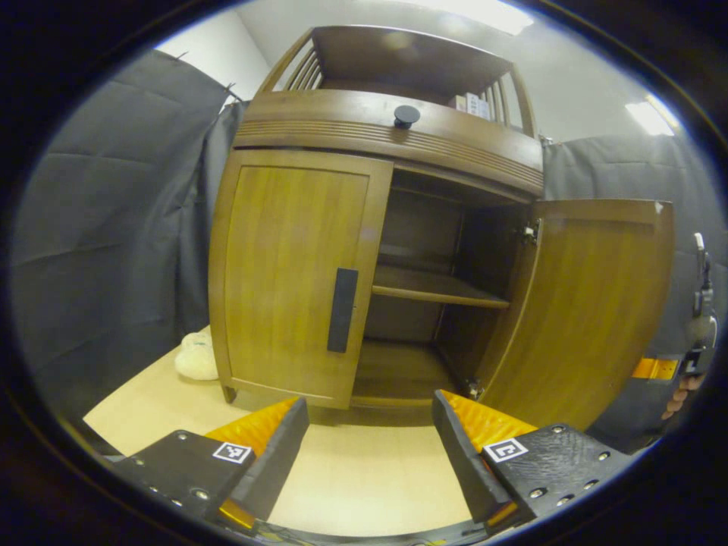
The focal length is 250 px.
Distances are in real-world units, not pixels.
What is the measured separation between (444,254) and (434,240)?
0.207 ft

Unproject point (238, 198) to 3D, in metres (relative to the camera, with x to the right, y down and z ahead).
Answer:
(-0.213, -0.145, 0.356)

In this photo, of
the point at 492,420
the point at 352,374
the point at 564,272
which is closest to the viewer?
the point at 492,420

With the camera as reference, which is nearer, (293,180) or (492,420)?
(492,420)

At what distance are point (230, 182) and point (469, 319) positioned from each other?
0.658 m

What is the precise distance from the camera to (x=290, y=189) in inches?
14.21

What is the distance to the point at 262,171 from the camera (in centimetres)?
34.9

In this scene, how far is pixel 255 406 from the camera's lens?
504 millimetres

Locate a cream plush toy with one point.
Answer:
[196,359]

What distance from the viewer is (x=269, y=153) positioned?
0.343m

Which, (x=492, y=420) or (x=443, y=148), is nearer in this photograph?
(x=492, y=420)

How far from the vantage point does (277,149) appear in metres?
0.350

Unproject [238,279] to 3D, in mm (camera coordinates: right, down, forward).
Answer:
(-223, 12, 390)

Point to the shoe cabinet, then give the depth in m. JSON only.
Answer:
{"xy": [378, 129], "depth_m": 0.346}

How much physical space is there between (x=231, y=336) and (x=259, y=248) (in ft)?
0.696

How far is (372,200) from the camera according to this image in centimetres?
37.2

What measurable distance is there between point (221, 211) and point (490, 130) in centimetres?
52.7

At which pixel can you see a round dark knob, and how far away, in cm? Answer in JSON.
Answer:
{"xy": [406, 116], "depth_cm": 30.8}

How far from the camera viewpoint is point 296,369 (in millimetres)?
442

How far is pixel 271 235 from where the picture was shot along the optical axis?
377mm
